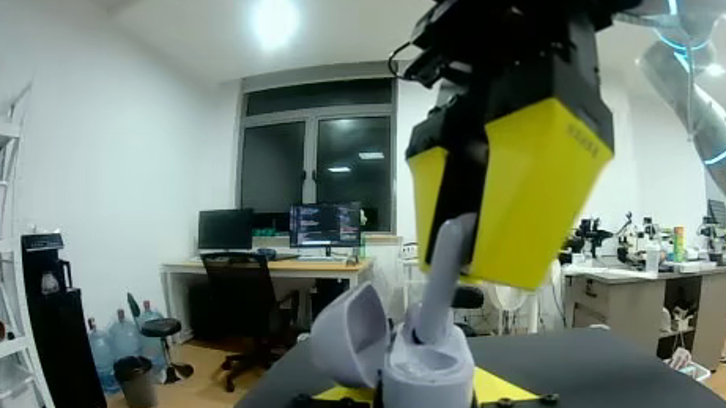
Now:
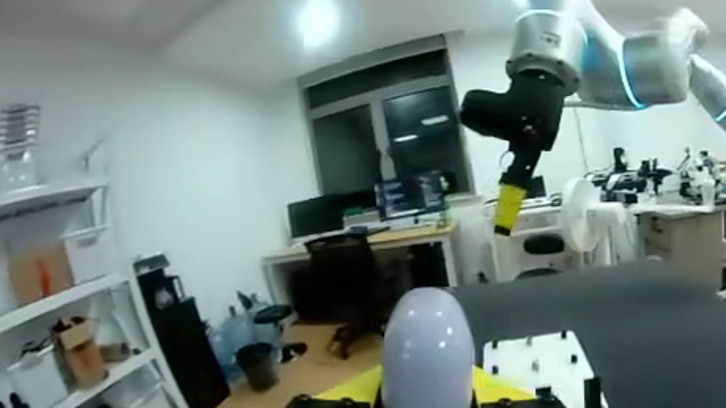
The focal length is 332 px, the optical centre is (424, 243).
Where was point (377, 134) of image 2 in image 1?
[306, 154]
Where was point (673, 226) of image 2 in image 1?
[611, 290]
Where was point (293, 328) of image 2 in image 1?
[182, 347]
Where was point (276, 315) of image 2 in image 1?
[164, 330]
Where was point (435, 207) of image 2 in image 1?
[349, 241]
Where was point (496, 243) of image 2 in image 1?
[409, 289]
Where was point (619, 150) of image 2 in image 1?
hidden
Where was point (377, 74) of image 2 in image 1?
[321, 92]
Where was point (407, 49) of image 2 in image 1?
[357, 71]
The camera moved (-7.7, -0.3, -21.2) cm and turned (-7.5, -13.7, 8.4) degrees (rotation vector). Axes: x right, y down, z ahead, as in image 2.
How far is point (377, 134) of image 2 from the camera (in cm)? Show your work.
In image 1: (306, 154)
Lens distortion: too large to triangulate
Depth ≈ 322.4 cm
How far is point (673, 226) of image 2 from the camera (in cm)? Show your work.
In image 1: (611, 290)
Lens distortion: too large to triangulate
Depth ≈ 132.5 cm
